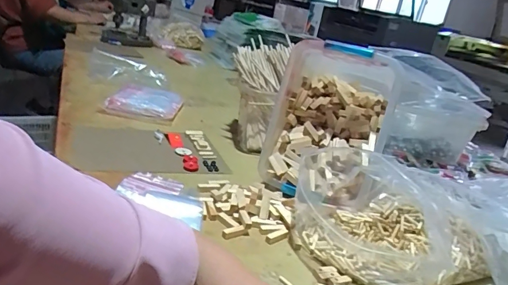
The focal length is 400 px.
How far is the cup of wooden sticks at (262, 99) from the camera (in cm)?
96.9
